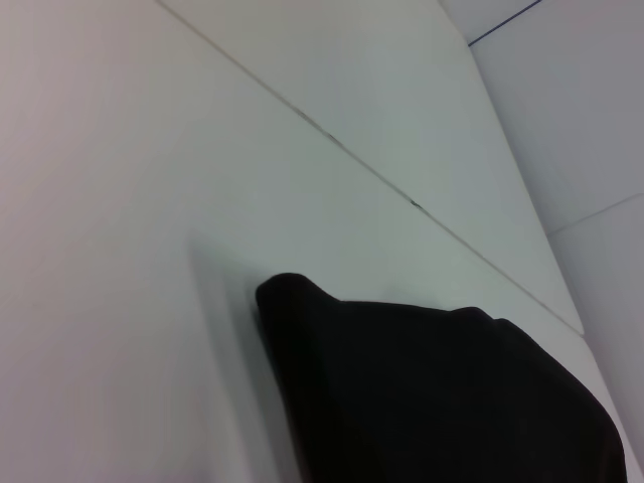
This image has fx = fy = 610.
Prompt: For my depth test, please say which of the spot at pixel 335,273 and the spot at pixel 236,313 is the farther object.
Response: the spot at pixel 335,273

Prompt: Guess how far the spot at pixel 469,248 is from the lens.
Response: 54 centimetres

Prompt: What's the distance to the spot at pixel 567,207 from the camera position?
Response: 90 centimetres

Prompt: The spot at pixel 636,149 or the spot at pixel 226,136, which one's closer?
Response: the spot at pixel 226,136

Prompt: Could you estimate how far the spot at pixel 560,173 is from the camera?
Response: 92 centimetres

